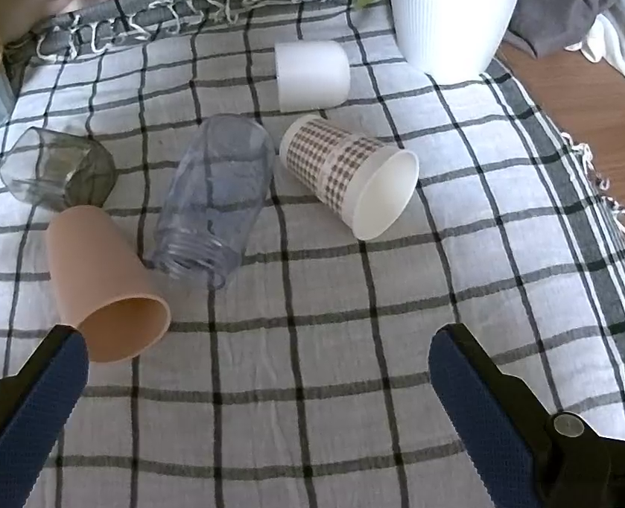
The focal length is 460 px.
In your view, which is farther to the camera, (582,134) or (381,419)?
(582,134)

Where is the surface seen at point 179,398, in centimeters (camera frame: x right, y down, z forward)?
(-9.0, 10.3, 30.1)

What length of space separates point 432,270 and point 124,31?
468mm

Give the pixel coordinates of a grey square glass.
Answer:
(58, 167)

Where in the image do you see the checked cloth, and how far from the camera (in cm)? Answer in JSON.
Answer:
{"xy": [289, 398], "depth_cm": 30.0}

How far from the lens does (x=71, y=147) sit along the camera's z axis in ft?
1.145

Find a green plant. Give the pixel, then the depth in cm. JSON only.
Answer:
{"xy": [453, 4], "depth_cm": 35.1}

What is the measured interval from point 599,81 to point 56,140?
593 millimetres

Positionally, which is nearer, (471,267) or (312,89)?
(471,267)

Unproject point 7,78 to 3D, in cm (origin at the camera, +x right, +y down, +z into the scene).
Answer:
(-37.6, -21.1, 44.6)

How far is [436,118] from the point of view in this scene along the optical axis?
413 millimetres

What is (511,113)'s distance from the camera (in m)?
0.411

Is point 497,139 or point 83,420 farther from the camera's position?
point 497,139

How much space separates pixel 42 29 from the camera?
1.548 feet

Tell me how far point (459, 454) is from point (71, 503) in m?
0.268

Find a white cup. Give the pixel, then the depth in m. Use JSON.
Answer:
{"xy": [311, 78], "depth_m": 0.380}

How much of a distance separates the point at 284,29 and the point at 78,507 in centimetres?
52.1

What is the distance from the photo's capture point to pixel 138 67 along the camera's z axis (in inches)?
18.74

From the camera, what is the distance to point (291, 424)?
29.1cm

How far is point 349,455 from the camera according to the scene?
0.279 metres

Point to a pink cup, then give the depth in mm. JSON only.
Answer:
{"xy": [103, 279], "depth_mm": 272}

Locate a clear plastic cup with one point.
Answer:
[214, 205]

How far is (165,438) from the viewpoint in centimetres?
28.7
